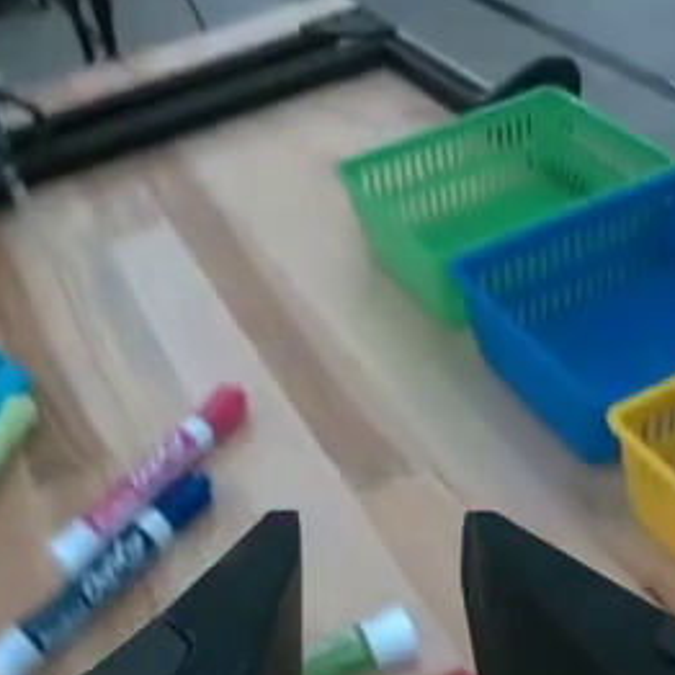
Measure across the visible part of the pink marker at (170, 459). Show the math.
Physical size ≈ 11.8 cm
Edge pixels: (58, 562), (243, 393)
Apparent size = √((243 − 58)² + (562 − 393)²) = 251 px
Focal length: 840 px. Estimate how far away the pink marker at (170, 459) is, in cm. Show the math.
Distance from the camera = focal length × physical size ÷ apparent size = 840 × 11.8 ÷ 251 = 39.5 cm
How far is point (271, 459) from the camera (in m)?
0.40
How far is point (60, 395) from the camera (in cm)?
45.3
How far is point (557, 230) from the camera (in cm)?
41.0
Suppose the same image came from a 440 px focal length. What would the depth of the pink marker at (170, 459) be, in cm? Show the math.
Distance from the camera = focal length × physical size ÷ apparent size = 440 × 11.8 ÷ 251 = 20.7 cm
